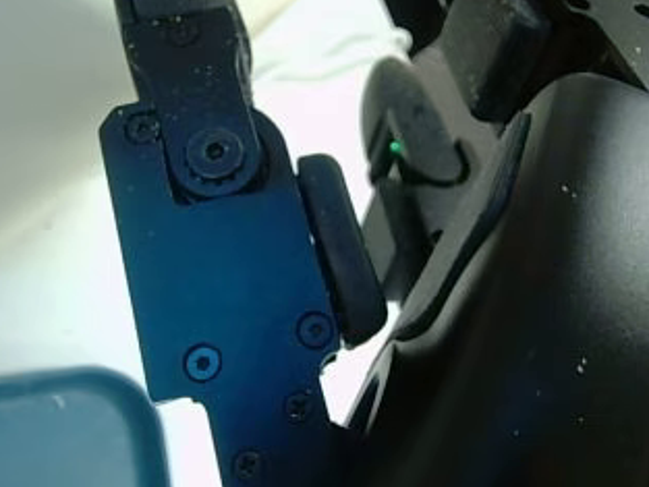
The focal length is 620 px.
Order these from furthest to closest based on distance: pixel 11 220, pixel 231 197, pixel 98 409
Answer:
pixel 98 409, pixel 11 220, pixel 231 197

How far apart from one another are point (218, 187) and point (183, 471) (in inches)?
8.93

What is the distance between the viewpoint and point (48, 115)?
16.5cm

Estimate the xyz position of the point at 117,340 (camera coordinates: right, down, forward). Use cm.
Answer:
(-8.9, 4.2, 27.7)

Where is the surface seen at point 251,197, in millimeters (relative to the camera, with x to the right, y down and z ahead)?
(-9, -6, 79)

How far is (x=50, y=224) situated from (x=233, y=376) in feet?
0.742

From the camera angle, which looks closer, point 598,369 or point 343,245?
point 598,369

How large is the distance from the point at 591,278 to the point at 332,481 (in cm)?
3.7

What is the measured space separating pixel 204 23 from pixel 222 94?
0.036 ft

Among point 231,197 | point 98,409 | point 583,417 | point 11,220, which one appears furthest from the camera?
point 98,409

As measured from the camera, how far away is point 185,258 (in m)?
0.078

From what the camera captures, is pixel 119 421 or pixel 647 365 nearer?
pixel 647 365

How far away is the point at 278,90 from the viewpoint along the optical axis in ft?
1.418

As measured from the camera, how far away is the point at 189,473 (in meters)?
0.276

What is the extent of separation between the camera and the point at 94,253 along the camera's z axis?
0.284 metres

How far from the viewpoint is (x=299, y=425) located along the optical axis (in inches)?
2.89

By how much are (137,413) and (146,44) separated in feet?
0.674

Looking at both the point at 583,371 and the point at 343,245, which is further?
the point at 343,245

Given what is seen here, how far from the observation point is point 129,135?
0.268 ft

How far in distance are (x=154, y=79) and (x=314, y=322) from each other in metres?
0.038

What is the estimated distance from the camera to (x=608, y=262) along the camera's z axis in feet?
0.210

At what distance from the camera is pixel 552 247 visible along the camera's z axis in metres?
0.064

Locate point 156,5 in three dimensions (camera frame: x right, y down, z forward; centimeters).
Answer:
(-2.3, -3.2, 8.5)
